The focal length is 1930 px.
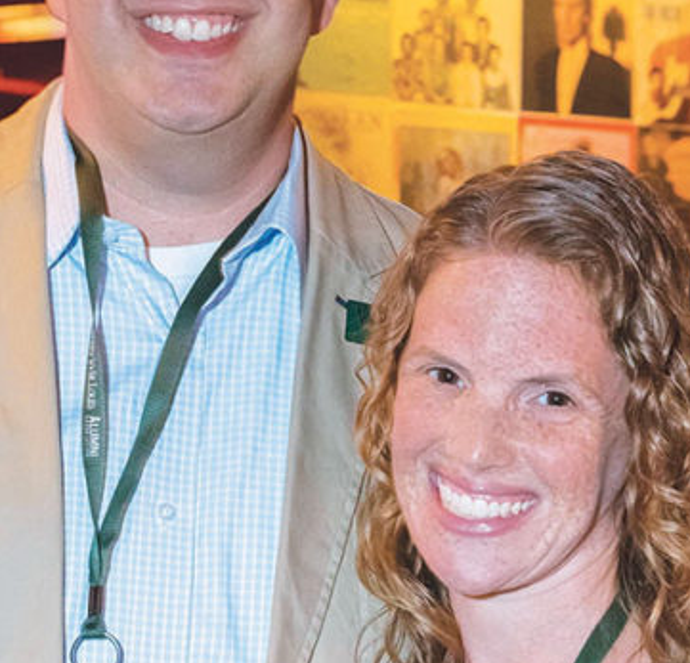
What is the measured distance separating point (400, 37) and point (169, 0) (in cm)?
160

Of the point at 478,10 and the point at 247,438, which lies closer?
the point at 247,438

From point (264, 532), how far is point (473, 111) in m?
1.80

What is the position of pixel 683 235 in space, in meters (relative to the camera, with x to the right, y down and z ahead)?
(0.31, -0.09, 1.76)

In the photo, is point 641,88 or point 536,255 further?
point 641,88

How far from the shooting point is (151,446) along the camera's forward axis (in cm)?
182

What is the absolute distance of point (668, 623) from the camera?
5.57ft

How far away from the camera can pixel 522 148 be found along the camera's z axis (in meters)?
3.61

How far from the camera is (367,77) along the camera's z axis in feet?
11.1

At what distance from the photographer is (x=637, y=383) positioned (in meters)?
1.71

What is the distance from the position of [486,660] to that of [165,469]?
35 centimetres

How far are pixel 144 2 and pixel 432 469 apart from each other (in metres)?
0.54

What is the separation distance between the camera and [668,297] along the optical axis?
172cm

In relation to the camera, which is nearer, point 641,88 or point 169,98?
point 169,98

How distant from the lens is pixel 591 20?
12.2ft

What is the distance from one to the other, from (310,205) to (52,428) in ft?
1.32

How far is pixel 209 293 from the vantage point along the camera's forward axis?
1.89m

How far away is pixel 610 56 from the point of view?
374 centimetres

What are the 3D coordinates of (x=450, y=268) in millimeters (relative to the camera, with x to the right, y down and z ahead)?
(95, -57, 1761)

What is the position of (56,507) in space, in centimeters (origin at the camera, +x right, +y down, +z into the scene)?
(-26, 16, 175)

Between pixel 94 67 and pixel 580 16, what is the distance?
1959 millimetres
